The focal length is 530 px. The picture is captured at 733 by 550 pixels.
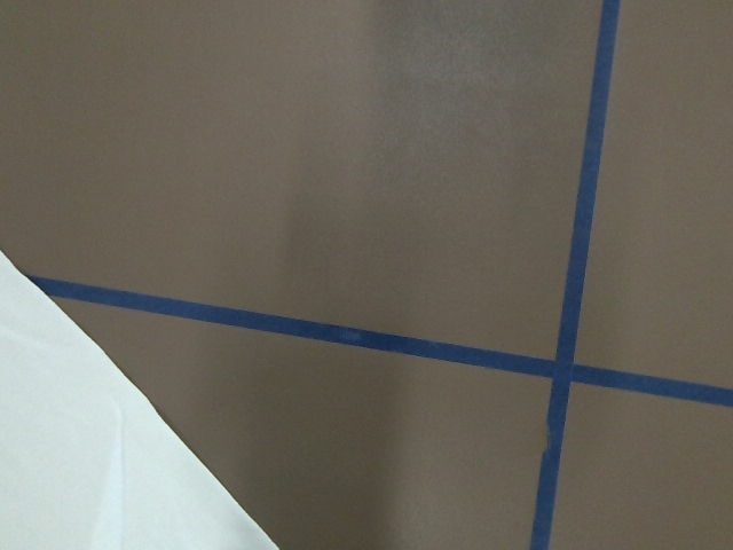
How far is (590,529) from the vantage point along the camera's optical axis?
292 mm

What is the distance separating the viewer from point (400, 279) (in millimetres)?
308

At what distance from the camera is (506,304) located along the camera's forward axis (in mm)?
303

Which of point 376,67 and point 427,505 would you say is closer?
point 427,505

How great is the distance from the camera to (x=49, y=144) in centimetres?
32.9

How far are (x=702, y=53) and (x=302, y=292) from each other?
0.271 metres

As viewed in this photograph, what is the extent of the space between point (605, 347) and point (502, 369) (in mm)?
59

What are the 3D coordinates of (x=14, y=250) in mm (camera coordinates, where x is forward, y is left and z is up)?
(325, 218, 14)

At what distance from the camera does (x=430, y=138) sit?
1.028 ft

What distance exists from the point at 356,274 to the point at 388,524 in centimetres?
14.3

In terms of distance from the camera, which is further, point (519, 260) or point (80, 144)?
point (80, 144)

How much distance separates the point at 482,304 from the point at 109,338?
222 mm

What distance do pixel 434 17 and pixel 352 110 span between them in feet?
0.246

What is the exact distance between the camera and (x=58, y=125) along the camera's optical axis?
0.329 m

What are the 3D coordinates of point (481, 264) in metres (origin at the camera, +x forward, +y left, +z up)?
(0.306, -0.066, 0.005)

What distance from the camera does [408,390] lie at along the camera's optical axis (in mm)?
304

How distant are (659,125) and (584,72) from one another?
5.2 cm

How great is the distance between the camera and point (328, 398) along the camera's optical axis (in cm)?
30.6

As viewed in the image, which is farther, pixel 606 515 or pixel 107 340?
pixel 107 340

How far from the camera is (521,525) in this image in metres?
0.294

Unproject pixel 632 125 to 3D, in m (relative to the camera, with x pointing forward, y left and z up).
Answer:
(0.306, -0.153, 0.085)
